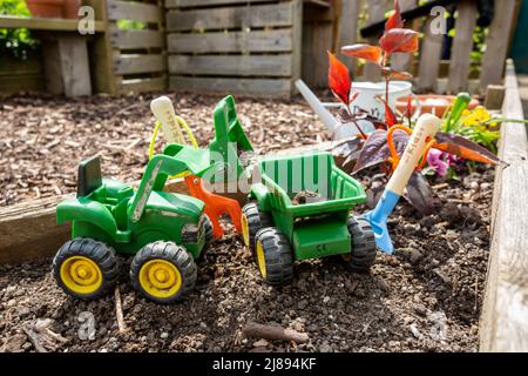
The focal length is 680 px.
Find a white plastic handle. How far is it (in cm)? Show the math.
Pixel: (413, 152)
Edges: (393, 192), (432, 115)
Span in the image = sqrt((432 - 393)^2 + (192 - 115)^2) = 86 px
True span ≈ 8.8 cm
Depth = focal length * true span / span in the image = 680 * 8.8 / 86 = 69.6 cm
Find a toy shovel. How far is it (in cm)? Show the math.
Pixel: (400, 180)
Edges: (376, 243), (430, 114)
Span in the image = sqrt((430 - 376)^2 + (243 - 114)^2) = 140 px
True span ≈ 14.8 cm
Depth = focal length * true span / span in the image = 680 * 14.8 / 140 = 71.9 cm
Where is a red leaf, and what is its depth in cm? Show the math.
Pixel: (465, 148)
Edges: (434, 136), (505, 162)
Span in the image = sqrt((505 - 434)^2 + (162 - 136)^2) = 76 px
True span ≈ 8.5 cm
Depth = focal length * true span / span in the image = 680 * 8.5 / 76 = 76.1 cm
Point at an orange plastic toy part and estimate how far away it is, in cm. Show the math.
Pixel: (215, 206)
Edges: (185, 176), (241, 230)
Span in the image = sqrt((241 - 185)^2 + (230 - 176)^2) = 78 px
True span ≈ 8.7 cm
Depth = focal length * true span / span in the image = 680 * 8.7 / 78 = 75.8 cm
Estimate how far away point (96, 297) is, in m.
0.68
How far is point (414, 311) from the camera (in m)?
0.67
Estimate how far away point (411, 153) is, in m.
0.70
